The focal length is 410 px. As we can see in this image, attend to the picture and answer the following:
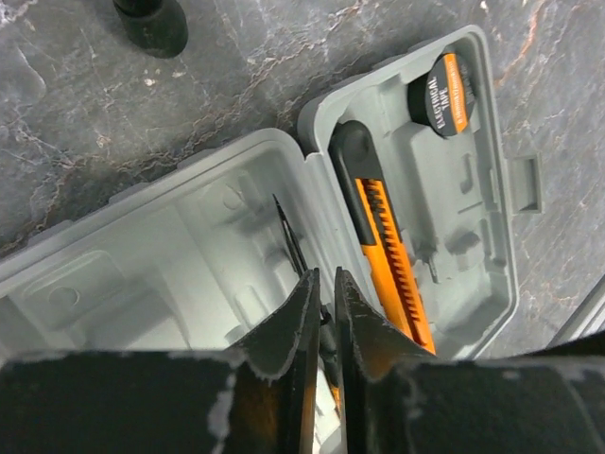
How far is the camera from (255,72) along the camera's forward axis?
0.168m

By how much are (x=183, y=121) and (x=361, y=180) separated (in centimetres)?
7.9

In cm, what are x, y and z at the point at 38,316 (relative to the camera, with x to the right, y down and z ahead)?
(-8.7, 3.0, 14.1)

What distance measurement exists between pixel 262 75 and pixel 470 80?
0.122 m

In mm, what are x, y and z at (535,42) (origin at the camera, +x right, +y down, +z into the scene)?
(164, -130, 275)

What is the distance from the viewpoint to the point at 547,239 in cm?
34.7

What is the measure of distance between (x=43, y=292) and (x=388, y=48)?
182mm

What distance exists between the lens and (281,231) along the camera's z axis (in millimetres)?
178

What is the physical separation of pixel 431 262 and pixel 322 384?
3.60 inches

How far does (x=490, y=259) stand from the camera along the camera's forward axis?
11.05 inches

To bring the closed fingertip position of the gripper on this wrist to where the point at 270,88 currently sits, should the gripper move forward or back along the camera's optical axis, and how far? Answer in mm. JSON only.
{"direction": "forward", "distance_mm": 24}

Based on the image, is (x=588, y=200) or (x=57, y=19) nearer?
(x=57, y=19)

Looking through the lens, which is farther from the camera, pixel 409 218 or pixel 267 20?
pixel 409 218

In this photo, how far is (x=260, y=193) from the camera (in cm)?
17.0

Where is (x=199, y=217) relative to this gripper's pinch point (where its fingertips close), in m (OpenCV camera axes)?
(-0.048, -0.023, 0.011)

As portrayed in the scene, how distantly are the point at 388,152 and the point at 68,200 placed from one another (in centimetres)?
14.3

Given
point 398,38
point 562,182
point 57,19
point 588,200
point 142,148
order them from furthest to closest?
point 588,200 > point 562,182 > point 398,38 > point 142,148 > point 57,19

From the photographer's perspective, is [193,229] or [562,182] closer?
[193,229]

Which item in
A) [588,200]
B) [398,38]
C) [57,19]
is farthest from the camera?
[588,200]

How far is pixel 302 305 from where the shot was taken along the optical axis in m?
0.106

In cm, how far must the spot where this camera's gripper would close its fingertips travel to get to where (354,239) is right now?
4.0

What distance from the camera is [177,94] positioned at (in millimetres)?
154

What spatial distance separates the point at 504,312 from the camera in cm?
28.3

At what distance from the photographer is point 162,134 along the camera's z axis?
0.153 m

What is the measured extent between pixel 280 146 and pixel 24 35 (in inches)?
3.28

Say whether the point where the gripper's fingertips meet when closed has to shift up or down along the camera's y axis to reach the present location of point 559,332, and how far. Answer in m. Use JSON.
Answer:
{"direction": "down", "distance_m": 0.092}

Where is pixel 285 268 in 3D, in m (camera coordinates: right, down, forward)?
(-0.007, 0.018, 0.182)
